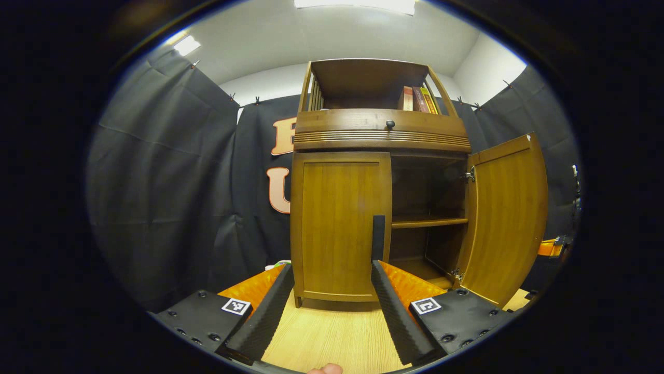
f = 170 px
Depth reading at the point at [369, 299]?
Approximately 40.2 cm.
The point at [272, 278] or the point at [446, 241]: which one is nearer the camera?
The point at [272, 278].
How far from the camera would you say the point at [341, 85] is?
Approximately 70.9 cm.
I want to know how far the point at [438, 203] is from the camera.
Approximately 60.9 cm.
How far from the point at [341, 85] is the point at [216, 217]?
Approximately 106.0 cm.
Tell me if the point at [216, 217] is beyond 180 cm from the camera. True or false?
False.
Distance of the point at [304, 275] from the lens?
Approximately 44.2 cm.
